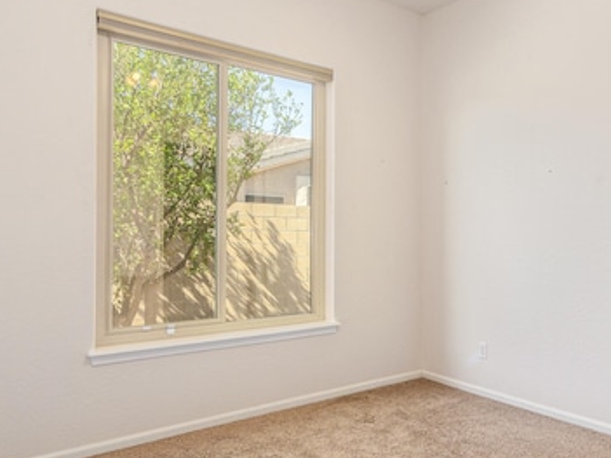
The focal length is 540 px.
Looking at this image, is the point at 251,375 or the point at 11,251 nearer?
the point at 11,251

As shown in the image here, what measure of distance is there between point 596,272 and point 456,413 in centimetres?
121

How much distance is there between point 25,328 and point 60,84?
118 centimetres

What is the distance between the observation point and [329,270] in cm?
377

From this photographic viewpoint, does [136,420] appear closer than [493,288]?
Yes

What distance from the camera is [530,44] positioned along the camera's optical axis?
3298 mm

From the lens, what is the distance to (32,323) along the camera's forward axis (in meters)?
2.74

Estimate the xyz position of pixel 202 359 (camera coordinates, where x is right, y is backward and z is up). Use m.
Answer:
(-0.58, -3.22, -0.76)

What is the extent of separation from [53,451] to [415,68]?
340 centimetres

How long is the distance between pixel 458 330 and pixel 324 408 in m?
1.13

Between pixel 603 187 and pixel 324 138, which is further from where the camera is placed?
pixel 324 138

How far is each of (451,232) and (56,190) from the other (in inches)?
99.0

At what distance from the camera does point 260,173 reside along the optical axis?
3.59 m

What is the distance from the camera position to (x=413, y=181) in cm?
414

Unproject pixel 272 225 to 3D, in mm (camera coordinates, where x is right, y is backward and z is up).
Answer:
(-203, -3661, 22)

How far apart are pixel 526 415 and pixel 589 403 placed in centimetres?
40

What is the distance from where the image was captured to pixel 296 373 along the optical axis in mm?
3556

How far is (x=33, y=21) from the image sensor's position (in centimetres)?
277

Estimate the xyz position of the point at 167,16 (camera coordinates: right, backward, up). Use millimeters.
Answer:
(-735, -3120, 1166)

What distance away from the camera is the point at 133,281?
10.3 feet

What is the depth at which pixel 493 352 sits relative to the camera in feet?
11.6
